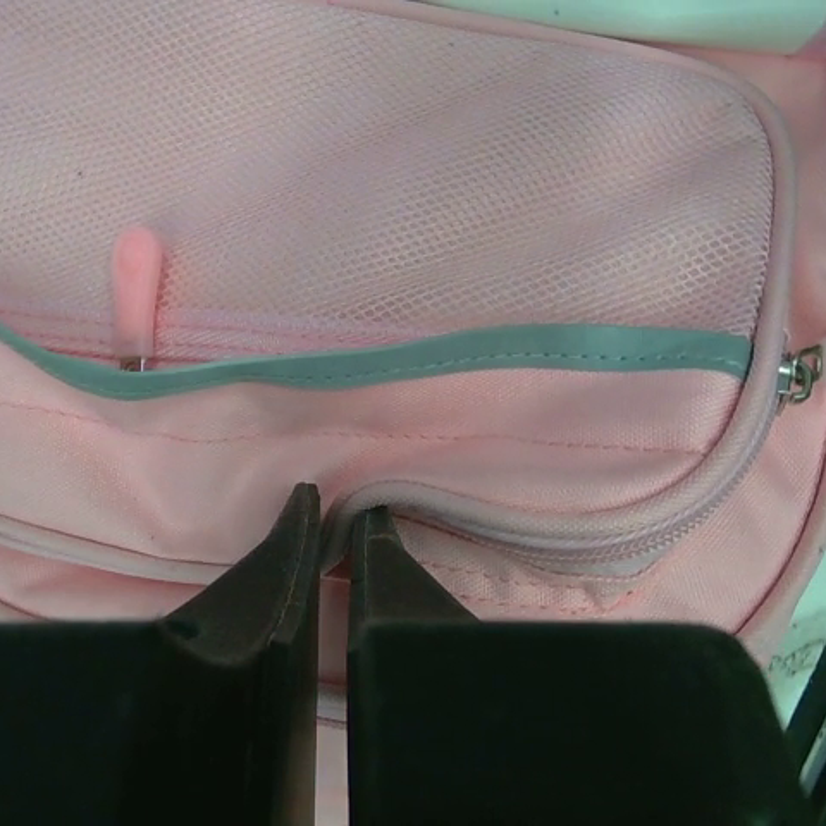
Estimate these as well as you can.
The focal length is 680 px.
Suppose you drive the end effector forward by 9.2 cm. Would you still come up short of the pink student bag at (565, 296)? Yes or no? No
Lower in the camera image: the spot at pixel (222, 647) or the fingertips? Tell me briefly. In the camera image, the spot at pixel (222, 647) appears lower than the fingertips.
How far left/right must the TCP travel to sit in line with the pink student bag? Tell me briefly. Approximately 5.0 cm right.
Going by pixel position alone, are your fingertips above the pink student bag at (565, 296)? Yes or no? No.
